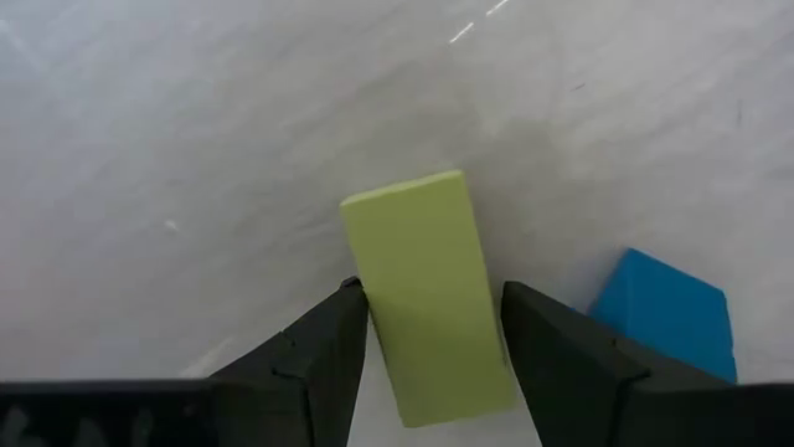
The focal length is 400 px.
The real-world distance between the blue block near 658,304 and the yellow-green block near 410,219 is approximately sixty-three millimetres.
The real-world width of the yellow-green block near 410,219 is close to twenty-eight millimetres.
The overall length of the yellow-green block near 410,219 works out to sixty millimetres.
